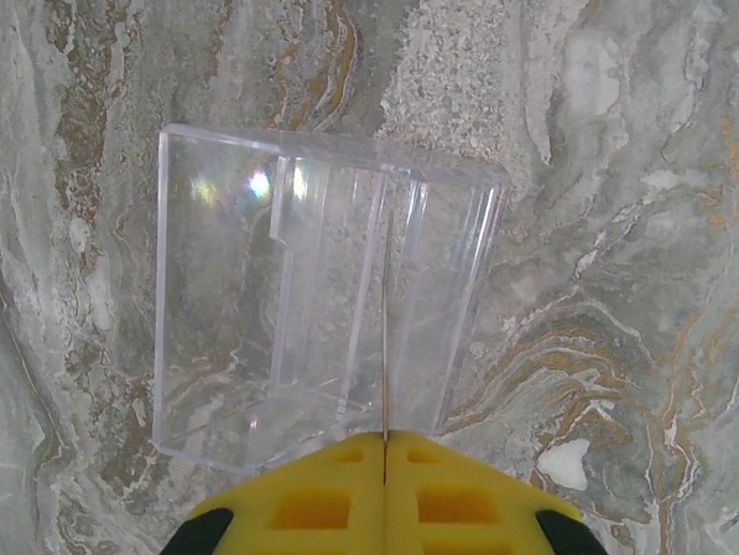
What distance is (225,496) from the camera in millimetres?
68

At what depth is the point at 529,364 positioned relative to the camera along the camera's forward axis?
17.1 centimetres

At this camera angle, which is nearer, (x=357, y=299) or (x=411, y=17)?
(x=411, y=17)

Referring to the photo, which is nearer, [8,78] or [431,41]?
[431,41]

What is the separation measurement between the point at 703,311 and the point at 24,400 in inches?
13.29

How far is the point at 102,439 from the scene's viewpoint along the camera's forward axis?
266mm

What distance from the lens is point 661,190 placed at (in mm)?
142

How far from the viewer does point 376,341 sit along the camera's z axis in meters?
0.19

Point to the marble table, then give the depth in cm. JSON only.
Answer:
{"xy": [633, 229], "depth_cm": 14.8}

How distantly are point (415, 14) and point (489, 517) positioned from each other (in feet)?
0.48

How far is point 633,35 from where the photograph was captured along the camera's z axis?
0.14 m

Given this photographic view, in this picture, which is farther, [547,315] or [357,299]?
[357,299]

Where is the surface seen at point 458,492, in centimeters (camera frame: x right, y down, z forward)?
(1.3, 3.1, 7.0)

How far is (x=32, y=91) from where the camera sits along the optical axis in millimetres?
217

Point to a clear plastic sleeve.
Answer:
(284, 302)

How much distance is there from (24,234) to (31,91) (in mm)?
71

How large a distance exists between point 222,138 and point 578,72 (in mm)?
128

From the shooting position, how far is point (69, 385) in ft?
0.86

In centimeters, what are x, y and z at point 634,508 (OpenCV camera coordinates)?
(9.6, 8.3, 17.2)
